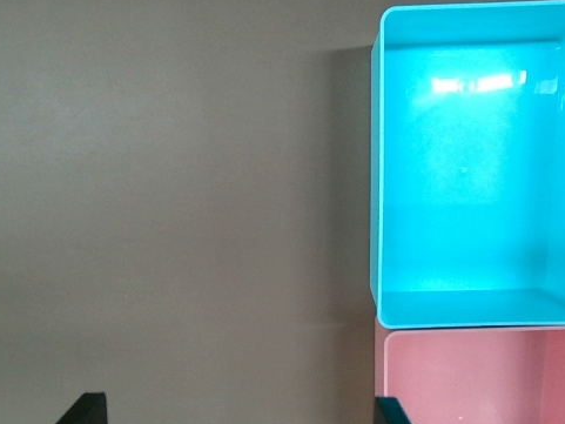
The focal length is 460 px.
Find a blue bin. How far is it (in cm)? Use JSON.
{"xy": [502, 98], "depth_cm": 53.4}
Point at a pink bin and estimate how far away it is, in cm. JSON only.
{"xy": [508, 397], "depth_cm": 59.5}
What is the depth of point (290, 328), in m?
0.586
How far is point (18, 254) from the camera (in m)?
0.580
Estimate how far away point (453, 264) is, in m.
0.570
